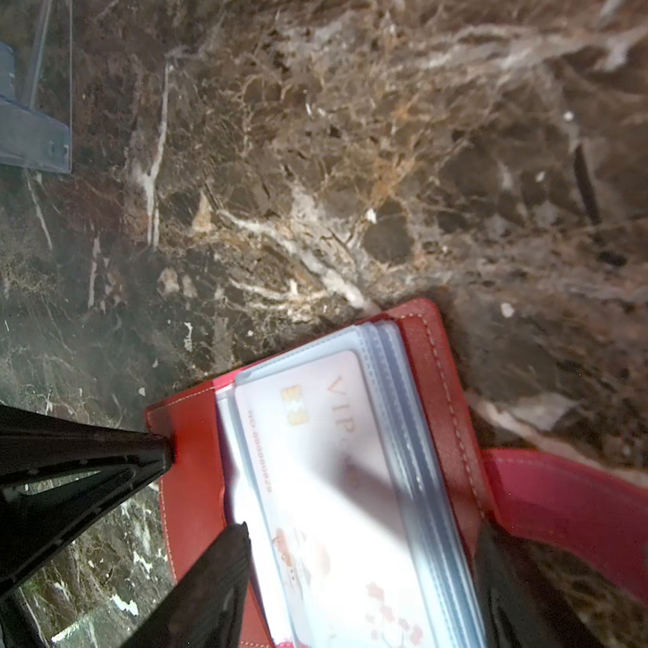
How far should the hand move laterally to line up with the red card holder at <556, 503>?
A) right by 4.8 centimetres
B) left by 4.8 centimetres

A) right by 4.8 centimetres

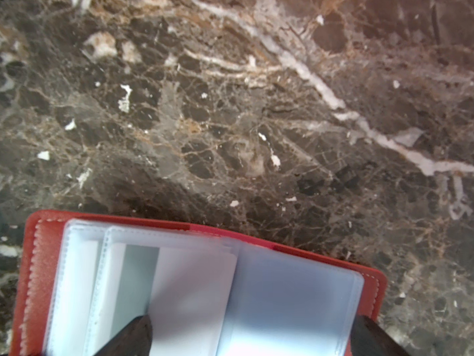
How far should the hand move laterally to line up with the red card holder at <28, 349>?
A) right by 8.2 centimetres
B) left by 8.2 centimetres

B) left by 8.2 centimetres

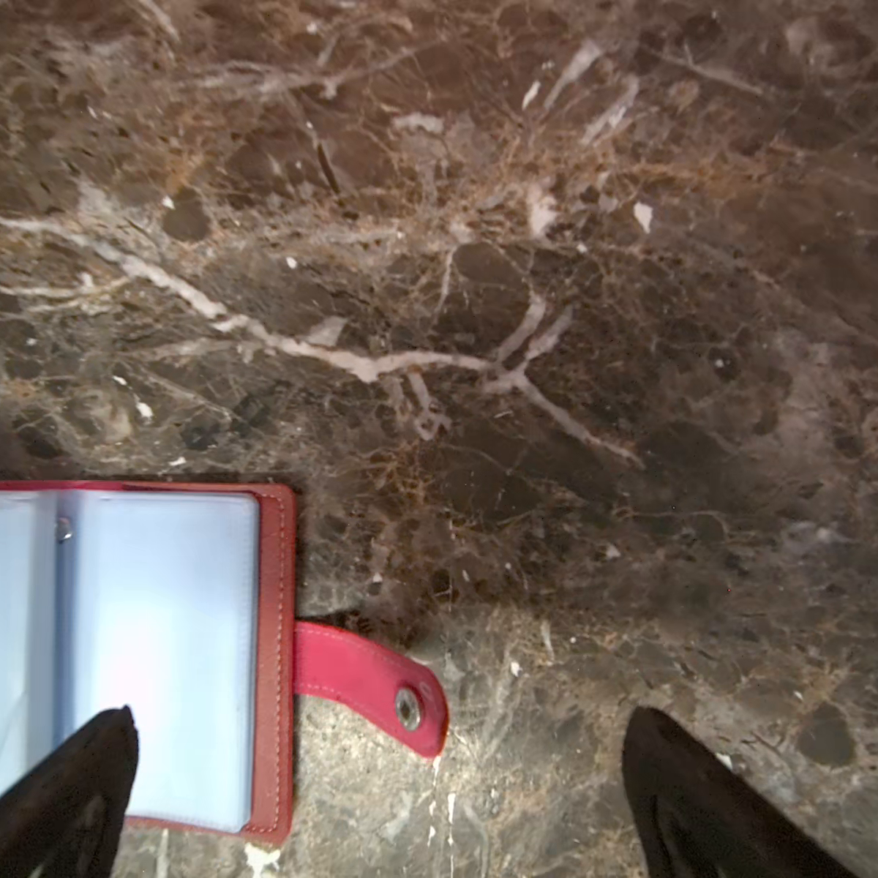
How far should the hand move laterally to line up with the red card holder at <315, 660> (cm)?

left by 1.9 centimetres

